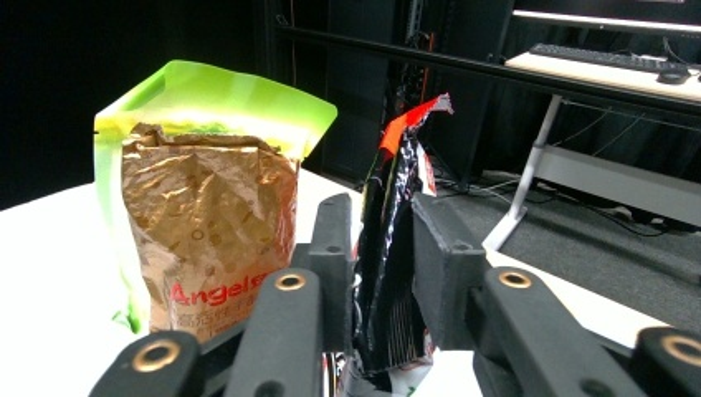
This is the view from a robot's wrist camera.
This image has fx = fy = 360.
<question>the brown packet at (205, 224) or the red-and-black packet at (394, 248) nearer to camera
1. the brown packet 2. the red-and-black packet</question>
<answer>2</answer>
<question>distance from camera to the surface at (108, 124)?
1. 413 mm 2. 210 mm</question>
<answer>2</answer>
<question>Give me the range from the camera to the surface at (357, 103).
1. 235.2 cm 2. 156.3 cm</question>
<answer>2</answer>
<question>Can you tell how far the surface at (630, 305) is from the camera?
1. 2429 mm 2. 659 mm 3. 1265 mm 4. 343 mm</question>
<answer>3</answer>
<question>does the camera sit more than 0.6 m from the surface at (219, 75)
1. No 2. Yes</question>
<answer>1</answer>
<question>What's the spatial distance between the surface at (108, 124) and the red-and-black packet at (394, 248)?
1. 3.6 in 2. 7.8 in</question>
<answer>2</answer>
